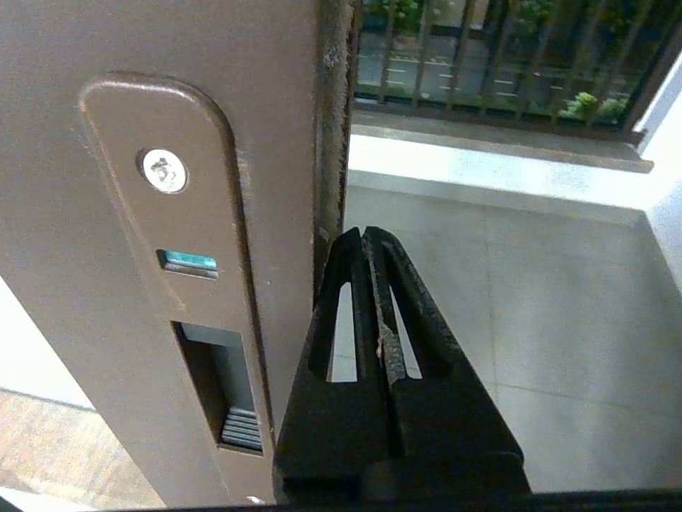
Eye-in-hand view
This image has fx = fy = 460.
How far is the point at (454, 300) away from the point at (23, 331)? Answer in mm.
It's about 1349mm.
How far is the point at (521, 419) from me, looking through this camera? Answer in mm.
Approximately 1278mm.
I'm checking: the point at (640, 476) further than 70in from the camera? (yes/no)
No.
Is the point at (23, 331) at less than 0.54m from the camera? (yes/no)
No.
